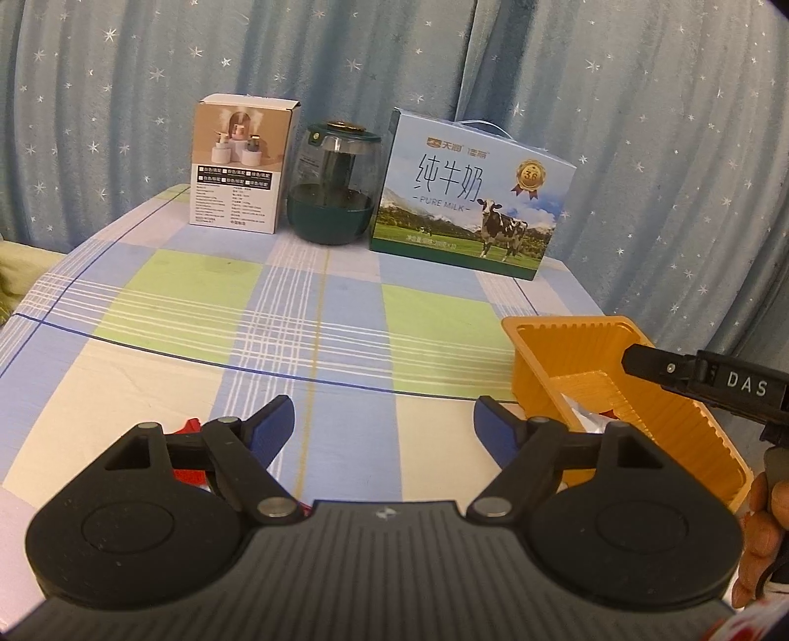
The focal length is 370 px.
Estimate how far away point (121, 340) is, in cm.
28.0
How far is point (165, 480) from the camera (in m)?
0.060
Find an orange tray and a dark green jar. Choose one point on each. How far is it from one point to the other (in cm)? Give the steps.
Orange tray: at (562, 354), depth ≈ 36.5 cm
Dark green jar: at (335, 181), depth ≈ 47.0 cm
Gap in the image plane ≈ 34.1 cm
Depth gap = 47.0 - 36.5 = 10.5 cm
Distance = √(gap in the image plane² + depth gap²) = √(34.1² + 10.5²) = 35.7 cm
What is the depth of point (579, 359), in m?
0.379
